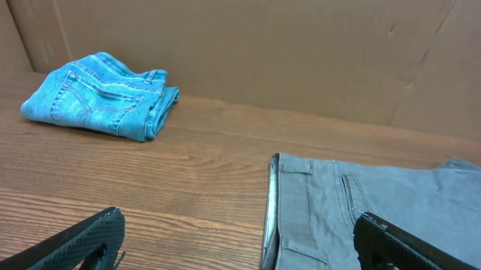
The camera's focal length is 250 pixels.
**how far do the fingers have to go forward to get to the light-blue garment at x=95, y=97
A. 74.8cm
B. 17.0cm
C. 35.6cm
D. 157.0cm**
C. 35.6cm

**Left of the end effector or right of it, where's the light-blue garment at x=95, y=97?
A. right
B. left**
B. left

